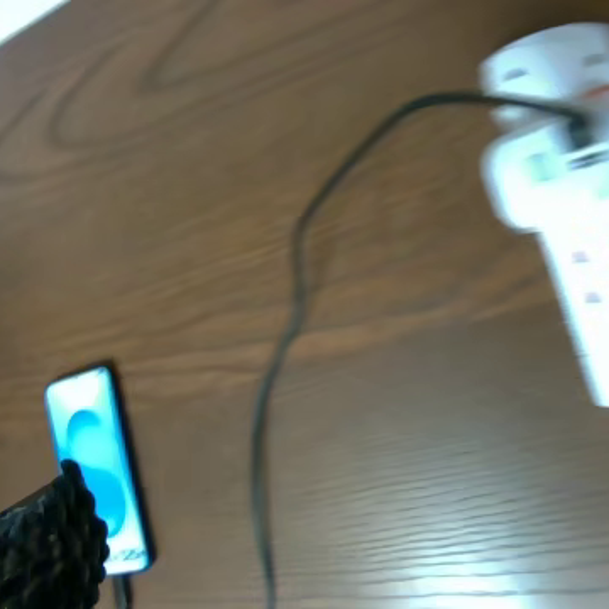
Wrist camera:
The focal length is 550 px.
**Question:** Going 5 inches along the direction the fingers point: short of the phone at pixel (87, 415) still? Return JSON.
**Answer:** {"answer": true}

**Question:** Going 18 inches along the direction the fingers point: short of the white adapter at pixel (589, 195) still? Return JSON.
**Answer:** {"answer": false}

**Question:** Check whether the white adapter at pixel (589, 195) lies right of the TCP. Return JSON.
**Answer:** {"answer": true}

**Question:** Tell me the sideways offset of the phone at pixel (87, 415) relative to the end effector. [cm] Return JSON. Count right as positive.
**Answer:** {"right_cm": -21.0}

